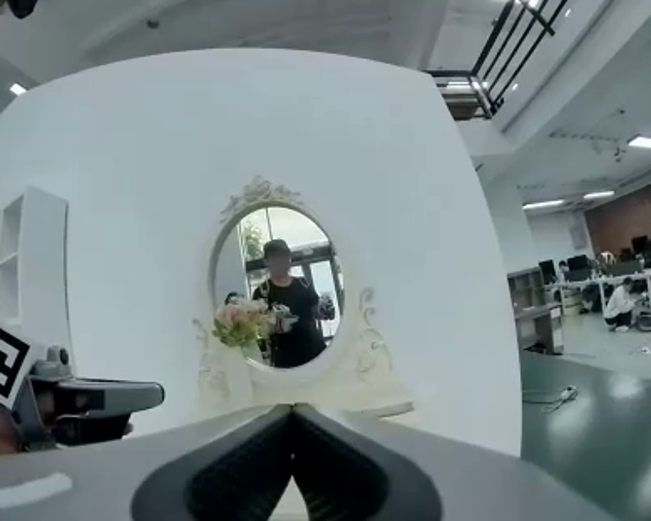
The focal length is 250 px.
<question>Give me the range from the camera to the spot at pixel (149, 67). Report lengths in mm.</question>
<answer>1046 millimeters.</answer>
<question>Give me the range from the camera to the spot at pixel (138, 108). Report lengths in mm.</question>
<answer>989 millimeters.</answer>
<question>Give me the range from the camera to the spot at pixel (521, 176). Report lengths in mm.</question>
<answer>3569 millimeters.</answer>
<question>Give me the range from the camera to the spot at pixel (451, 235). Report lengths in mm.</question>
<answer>864 millimeters.</answer>
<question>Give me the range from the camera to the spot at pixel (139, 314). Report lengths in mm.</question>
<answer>821 millimeters.</answer>
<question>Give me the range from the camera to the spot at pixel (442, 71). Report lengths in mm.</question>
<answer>2856 millimeters.</answer>
